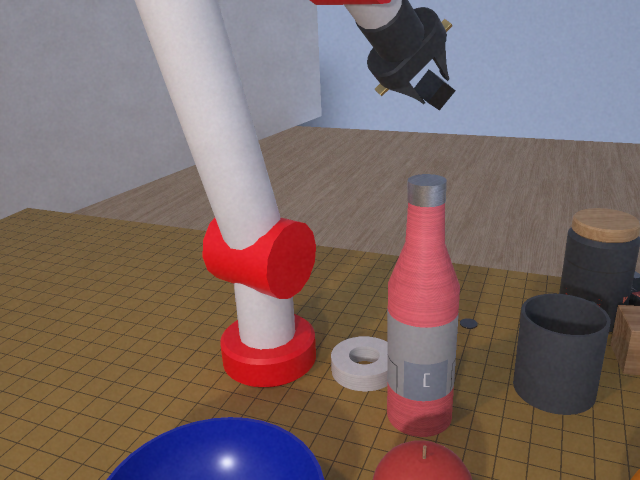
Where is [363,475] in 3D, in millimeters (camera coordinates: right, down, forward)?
(36, 196, 484)

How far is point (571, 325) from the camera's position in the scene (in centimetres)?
57.8

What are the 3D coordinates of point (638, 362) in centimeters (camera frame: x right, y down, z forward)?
(31.7, 12.2, 58.1)

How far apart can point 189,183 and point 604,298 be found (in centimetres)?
363.2

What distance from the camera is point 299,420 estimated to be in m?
0.55

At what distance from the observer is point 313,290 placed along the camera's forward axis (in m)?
0.78

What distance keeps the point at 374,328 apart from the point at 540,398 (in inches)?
8.10

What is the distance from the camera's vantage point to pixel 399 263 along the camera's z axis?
48.0 centimetres

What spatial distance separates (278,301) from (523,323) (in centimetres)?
23.4

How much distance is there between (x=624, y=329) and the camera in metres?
0.59

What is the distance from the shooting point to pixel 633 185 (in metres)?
3.61

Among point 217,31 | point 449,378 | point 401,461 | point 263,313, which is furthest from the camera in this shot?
point 263,313

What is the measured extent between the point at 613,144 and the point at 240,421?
4694 millimetres

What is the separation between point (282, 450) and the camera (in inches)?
17.99

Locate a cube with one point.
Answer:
[434,90]

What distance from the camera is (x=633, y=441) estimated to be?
0.51 meters

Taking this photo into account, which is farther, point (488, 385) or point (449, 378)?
point (488, 385)

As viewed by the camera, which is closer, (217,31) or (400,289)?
(217,31)
